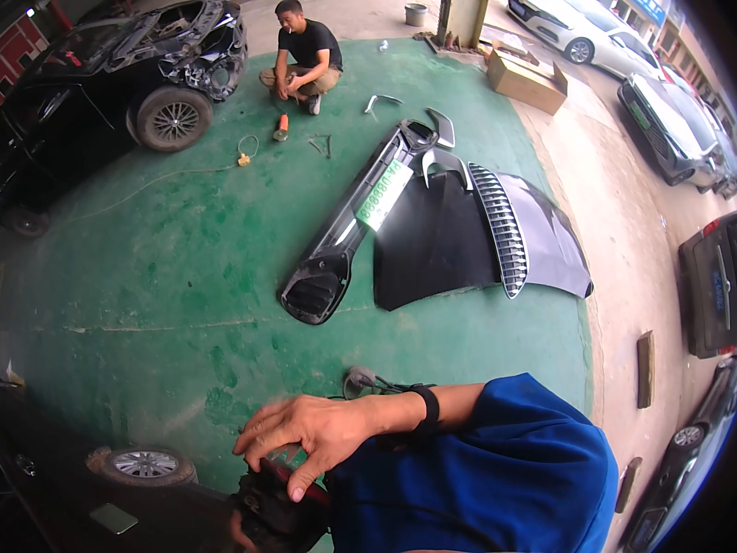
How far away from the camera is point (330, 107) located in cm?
180.7

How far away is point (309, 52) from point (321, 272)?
1592 mm

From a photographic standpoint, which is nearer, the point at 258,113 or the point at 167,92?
the point at 167,92

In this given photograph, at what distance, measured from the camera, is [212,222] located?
60.94 inches

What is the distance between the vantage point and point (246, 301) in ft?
4.793

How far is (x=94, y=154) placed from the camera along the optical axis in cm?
121.3

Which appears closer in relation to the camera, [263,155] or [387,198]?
[387,198]

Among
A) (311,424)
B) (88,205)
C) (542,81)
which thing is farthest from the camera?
(542,81)

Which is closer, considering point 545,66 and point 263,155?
point 263,155

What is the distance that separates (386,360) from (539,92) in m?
2.434

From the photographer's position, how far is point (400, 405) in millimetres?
313

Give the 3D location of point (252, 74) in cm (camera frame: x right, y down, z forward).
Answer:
(-94.1, -174.6, 182.3)

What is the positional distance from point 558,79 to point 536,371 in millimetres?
2367

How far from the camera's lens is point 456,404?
1.115 ft

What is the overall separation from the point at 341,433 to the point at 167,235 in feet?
6.083

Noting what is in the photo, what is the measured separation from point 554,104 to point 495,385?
2679mm

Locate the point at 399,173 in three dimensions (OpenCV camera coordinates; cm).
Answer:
(18.2, -55.9, 147.6)

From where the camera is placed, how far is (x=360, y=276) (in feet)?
4.910

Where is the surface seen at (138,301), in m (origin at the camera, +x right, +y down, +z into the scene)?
(-1.450, 0.184, 1.359)

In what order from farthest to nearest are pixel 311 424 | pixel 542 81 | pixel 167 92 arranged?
pixel 542 81 > pixel 167 92 > pixel 311 424

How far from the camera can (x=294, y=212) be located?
5.181 feet

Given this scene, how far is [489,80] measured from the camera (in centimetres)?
193.0

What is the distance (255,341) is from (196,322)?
0.383 m
